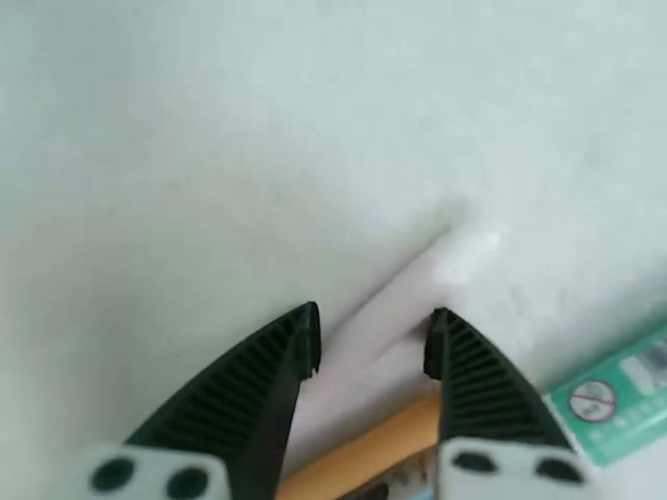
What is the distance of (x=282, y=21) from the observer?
13.4 cm

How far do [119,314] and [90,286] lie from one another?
13 mm

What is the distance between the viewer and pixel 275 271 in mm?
154

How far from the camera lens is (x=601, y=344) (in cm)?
15.2

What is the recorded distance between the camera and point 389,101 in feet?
0.45

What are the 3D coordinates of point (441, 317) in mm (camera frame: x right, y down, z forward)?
(27, 19, 133)

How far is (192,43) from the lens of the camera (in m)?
0.14

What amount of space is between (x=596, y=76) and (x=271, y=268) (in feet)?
0.36

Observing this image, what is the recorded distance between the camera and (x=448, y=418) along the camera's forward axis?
3.61 inches

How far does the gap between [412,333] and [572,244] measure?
2.26 inches

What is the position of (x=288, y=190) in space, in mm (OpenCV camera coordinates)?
(-18, -19, 147)

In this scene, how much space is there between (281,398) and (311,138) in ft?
0.25

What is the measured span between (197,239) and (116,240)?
2.8cm

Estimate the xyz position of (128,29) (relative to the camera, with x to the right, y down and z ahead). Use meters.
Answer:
(-0.065, -0.066, 0.141)

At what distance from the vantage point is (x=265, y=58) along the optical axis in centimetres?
13.6

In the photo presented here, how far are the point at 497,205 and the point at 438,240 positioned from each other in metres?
0.02

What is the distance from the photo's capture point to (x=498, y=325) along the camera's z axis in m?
0.15

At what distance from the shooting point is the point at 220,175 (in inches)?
5.85
